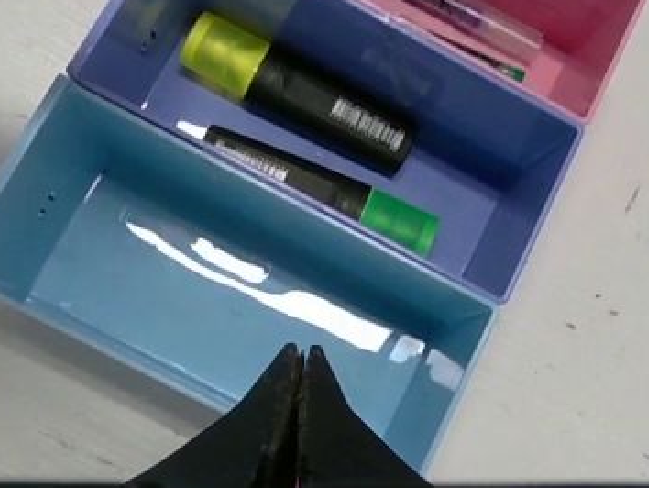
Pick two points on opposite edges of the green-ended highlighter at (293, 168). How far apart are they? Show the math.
Actual span ≈ 10.5 cm
Edges: (209, 127), (436, 240)
Apparent span = √((436 − 209)² + (240 − 127)²) = 254 px
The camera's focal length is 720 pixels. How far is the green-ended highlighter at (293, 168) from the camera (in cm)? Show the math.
Depth = focal length × actual span / apparent span = 720 × 10.5 / 254 = 29.8 cm
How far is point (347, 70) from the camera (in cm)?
29.7
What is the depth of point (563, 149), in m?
0.262
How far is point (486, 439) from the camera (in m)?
0.312
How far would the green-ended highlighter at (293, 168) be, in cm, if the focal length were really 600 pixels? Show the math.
Depth = focal length × actual span / apparent span = 600 × 10.5 / 254 = 24.8 cm
